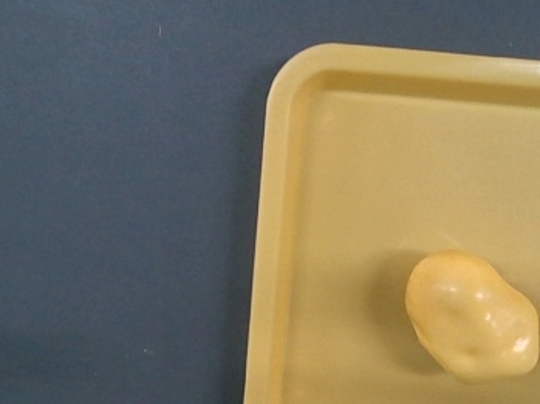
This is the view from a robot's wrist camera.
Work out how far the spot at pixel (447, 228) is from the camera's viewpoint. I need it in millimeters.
383
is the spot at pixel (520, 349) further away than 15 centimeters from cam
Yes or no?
yes
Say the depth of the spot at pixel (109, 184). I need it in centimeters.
38.5
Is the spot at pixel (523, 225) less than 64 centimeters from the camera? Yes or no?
yes
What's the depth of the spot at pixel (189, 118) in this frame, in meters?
0.379
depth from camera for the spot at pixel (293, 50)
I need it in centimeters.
37.4
